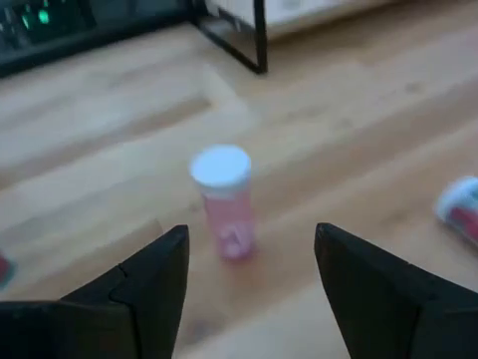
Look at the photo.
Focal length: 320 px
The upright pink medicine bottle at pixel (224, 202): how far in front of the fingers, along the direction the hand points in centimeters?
Approximately 3.1 centimeters.
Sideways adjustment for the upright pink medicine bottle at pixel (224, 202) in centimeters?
Left: 0.9 centimeters.
